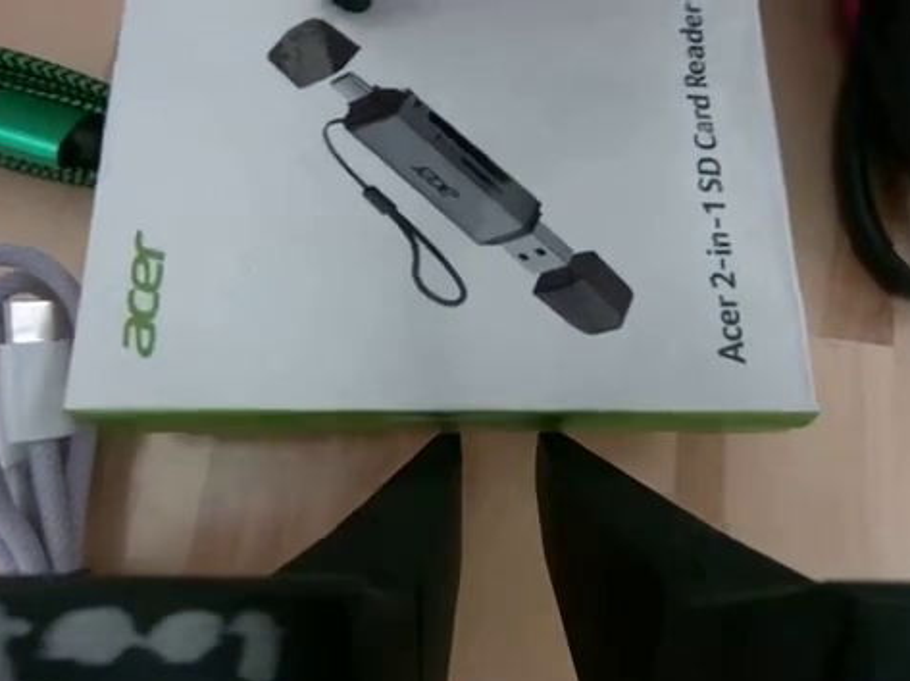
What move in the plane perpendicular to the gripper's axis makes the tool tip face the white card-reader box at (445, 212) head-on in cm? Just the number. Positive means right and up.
[-1.1, +4.2]
